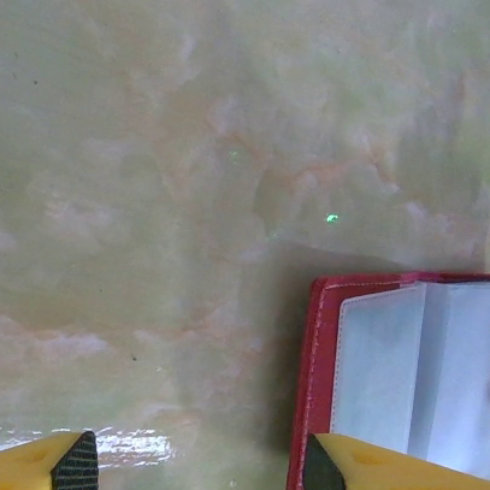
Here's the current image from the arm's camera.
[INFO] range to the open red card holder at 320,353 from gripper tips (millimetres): 68
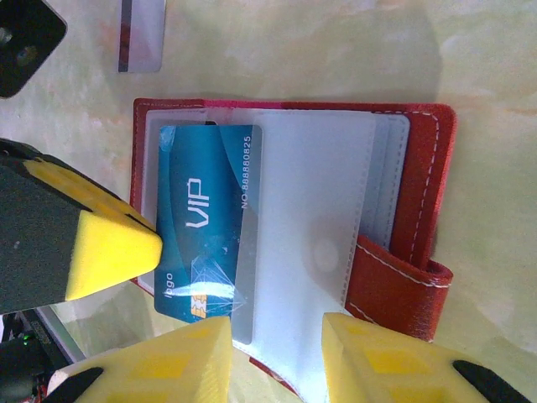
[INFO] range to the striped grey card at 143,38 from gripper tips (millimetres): 173
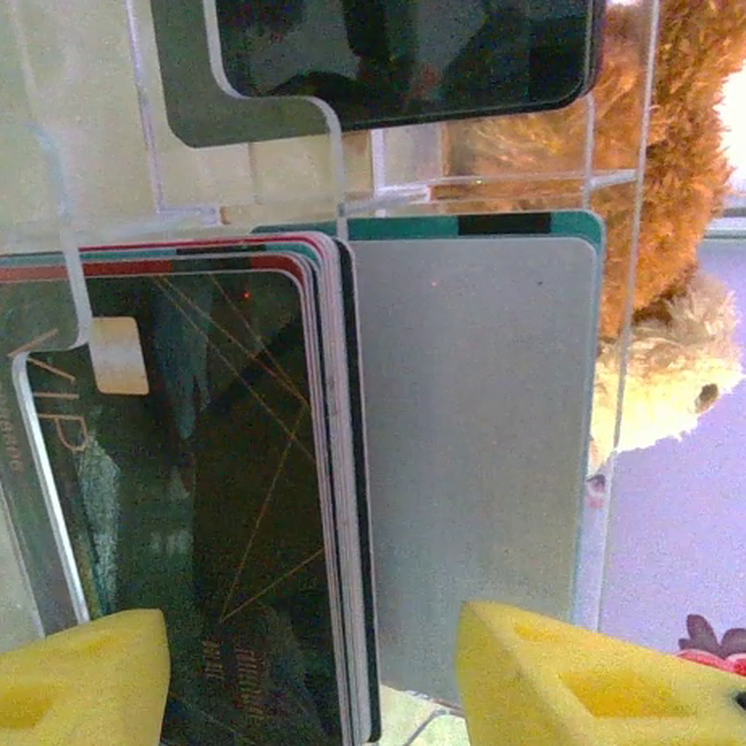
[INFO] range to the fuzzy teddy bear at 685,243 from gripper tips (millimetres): 185
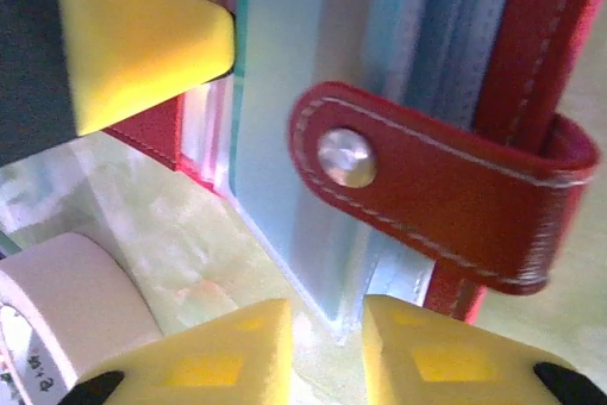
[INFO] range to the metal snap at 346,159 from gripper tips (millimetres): 37
